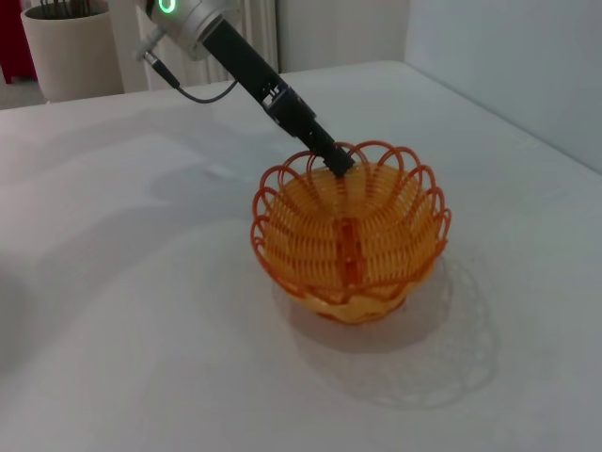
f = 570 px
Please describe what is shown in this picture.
A robotic arm with a black end reaches to the edge of an orange basket on a white surface, with a potted plant in the background.

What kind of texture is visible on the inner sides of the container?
A woven, wicker-like texture

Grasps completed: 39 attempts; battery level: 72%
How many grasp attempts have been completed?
A total of 39 grasp attempts have been completed.

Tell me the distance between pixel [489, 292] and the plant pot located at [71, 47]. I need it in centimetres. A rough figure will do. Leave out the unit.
168

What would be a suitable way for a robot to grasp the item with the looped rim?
It should grip the rim gently so that the loops are not bent or broken.

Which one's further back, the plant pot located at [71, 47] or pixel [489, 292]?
plant pot located at [71, 47]

